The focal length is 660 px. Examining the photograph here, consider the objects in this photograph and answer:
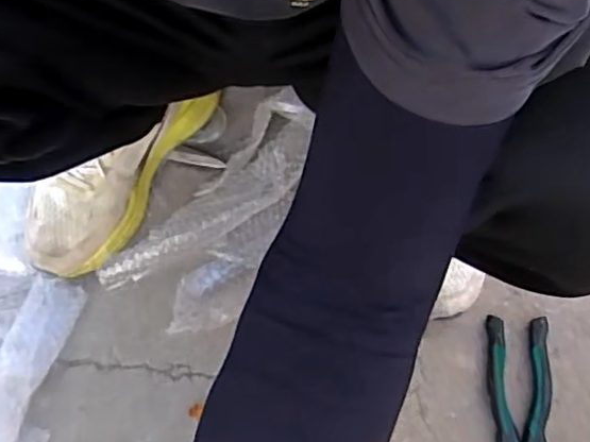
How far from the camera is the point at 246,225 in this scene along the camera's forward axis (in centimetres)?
67.8

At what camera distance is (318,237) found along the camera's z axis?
27.7cm

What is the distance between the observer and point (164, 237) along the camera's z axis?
2.168 ft

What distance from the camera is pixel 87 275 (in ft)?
2.264

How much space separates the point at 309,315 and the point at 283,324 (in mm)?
13

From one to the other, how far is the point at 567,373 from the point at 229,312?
12.78 inches

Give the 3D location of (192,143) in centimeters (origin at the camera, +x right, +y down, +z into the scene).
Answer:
(-10.5, -8.2, 72.3)

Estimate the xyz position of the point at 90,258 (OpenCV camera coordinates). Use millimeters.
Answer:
(-197, 37, 681)

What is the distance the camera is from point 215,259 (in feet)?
2.203

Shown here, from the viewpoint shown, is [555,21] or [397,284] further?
[397,284]

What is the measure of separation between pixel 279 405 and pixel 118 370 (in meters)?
0.417

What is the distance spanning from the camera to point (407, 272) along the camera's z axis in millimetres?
270

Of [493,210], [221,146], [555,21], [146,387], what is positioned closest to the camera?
[555,21]

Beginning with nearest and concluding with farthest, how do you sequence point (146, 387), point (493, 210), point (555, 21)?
point (555, 21)
point (493, 210)
point (146, 387)

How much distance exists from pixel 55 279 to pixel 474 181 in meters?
0.519

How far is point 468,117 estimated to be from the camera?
223 mm

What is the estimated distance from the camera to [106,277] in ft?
2.238

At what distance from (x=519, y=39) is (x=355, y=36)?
2.52 inches

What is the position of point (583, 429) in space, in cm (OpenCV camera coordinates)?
(26.0, 18.8, 56.1)

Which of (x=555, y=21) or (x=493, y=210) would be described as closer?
(x=555, y=21)

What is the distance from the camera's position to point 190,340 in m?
0.650

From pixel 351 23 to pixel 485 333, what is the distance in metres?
0.423
